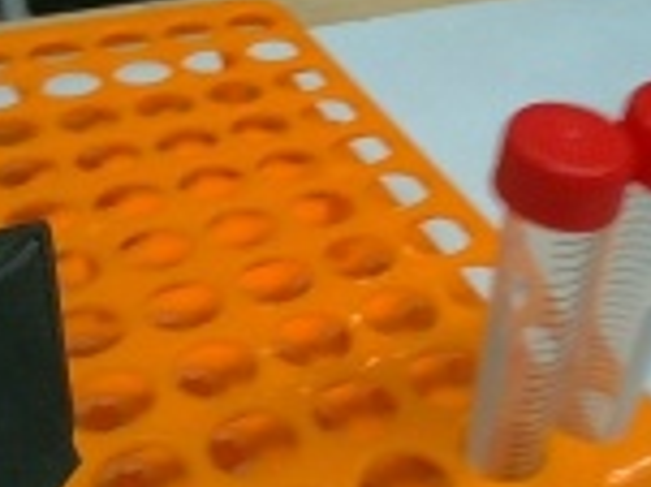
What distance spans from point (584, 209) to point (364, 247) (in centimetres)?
10.9

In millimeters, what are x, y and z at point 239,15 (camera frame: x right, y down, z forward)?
(-30, -83, 345)

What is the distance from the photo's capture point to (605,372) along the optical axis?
0.17 metres

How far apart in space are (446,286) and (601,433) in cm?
5.7

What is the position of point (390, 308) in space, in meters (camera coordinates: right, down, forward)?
(0.016, 0.016, 0.226)

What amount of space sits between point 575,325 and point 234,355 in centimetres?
8.2

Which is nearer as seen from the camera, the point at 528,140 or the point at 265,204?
the point at 528,140

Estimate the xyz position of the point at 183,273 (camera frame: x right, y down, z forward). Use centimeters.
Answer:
(-3.3, 0.7, 23.0)

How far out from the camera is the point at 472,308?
0.23 meters

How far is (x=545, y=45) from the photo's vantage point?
439 millimetres

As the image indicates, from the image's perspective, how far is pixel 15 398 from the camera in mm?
83

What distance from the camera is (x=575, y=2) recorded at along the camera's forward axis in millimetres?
480

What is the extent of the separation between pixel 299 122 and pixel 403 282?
0.08 m

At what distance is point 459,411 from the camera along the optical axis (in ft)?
0.65

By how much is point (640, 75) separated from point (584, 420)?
0.28 m

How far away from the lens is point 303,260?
234 mm

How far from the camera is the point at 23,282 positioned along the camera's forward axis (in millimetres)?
83

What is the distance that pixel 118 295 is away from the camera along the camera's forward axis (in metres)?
0.22

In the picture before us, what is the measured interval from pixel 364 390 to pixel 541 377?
1.92 inches
